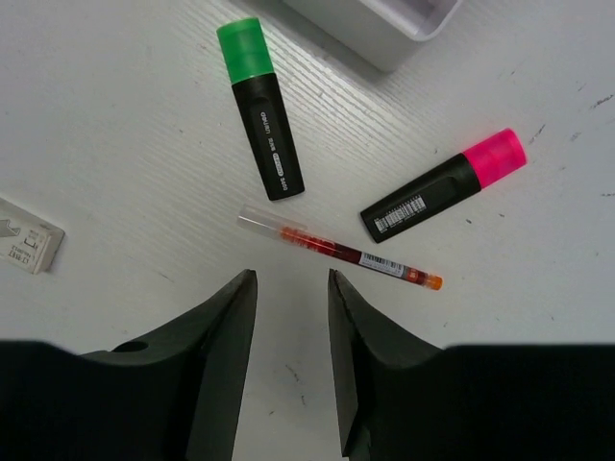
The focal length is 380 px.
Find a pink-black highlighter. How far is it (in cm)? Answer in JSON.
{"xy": [481, 165], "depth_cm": 22.8}
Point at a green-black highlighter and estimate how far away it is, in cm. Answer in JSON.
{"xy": [242, 38], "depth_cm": 21.4}
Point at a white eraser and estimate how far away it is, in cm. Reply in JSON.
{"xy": [31, 240], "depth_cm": 23.7}
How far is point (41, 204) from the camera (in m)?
0.248
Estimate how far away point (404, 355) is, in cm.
6.9
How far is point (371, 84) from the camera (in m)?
0.233
